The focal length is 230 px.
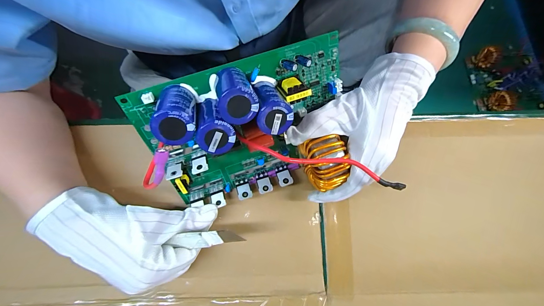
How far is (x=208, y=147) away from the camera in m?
0.18

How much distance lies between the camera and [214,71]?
20.3cm

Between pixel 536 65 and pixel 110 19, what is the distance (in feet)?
3.48

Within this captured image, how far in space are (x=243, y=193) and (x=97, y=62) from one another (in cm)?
117.9

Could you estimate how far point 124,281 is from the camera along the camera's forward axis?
0.20 metres

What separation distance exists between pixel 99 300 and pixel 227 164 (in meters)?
0.20

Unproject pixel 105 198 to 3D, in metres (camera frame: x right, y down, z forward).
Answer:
(-0.154, 0.042, 0.217)

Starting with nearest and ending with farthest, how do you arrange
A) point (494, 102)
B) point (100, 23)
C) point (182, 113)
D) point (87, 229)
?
point (182, 113), point (87, 229), point (100, 23), point (494, 102)

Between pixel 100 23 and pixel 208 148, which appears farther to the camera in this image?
pixel 100 23

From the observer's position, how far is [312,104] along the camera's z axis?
24.6cm

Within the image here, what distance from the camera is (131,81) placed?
1.397 ft

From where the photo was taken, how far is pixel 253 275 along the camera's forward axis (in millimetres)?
267

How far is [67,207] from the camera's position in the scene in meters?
0.19

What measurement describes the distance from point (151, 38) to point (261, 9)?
0.443 ft

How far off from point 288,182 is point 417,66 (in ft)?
0.56

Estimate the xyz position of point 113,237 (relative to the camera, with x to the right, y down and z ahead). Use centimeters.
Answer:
(-13.1, 7.0, 19.4)

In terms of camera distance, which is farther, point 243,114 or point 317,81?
point 317,81

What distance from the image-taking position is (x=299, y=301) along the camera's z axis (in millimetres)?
259

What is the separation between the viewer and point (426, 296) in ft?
0.91

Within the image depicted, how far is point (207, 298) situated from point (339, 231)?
166mm

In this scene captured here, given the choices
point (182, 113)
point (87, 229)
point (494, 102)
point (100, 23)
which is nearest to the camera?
point (182, 113)

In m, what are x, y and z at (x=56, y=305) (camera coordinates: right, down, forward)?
(-0.231, 0.163, 0.251)
